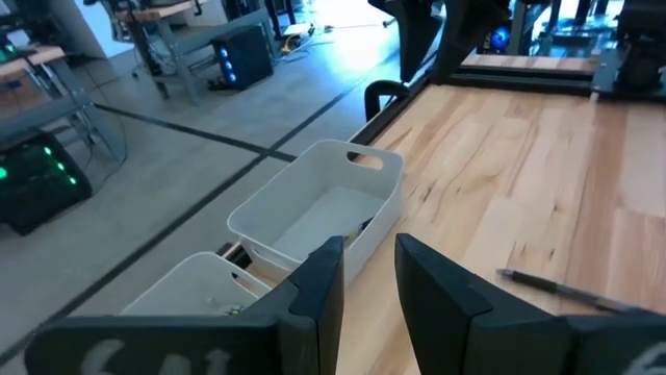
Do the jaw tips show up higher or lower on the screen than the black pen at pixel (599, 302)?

higher

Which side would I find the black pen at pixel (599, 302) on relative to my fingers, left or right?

right

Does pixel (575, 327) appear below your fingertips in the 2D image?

yes

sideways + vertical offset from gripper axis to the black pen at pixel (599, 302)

23.7 cm to the right and 15.0 cm down

